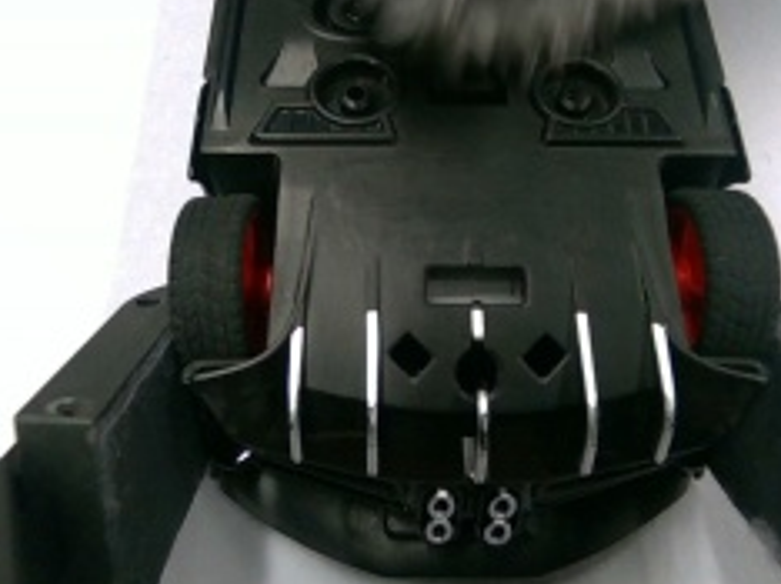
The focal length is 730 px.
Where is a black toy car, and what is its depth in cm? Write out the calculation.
Position in the image: (475, 281)
Opposite edges: (193, 203), (779, 305)
Apparent span = √((779 − 193)² + (305 − 203)²) = 595 px
Actual span ≈ 6.2 cm
Distance from the camera = focal length × actual span ÷ apparent span = 730 × 6.2 ÷ 595 = 7.6 cm
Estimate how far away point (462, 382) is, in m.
0.070
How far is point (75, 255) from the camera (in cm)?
11.3
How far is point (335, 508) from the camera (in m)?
0.084
